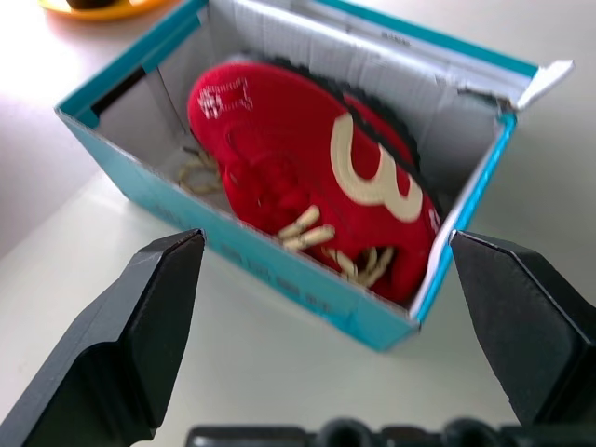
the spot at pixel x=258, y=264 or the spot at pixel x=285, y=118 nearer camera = The spot at pixel x=285, y=118
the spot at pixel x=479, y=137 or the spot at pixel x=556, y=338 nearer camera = The spot at pixel x=556, y=338
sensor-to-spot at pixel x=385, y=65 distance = 0.204 m
